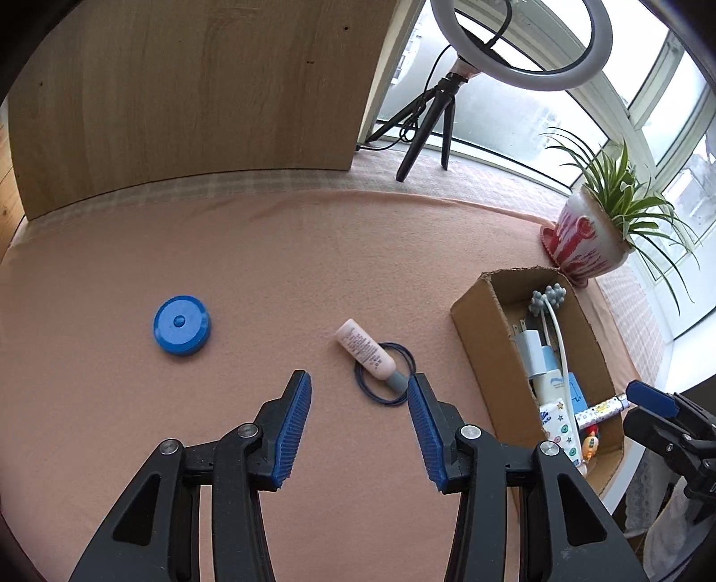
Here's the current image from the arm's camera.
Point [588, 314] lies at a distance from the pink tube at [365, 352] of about 0.45 m.
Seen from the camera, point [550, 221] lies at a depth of 0.50 m.
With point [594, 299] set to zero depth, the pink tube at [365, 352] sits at -0.20 m.
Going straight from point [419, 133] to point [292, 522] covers 0.47 m.
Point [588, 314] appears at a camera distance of 0.37 m.
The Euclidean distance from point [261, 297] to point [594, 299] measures 0.59 m.
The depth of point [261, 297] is 0.22 m.
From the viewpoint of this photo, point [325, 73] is 0.24 m away.
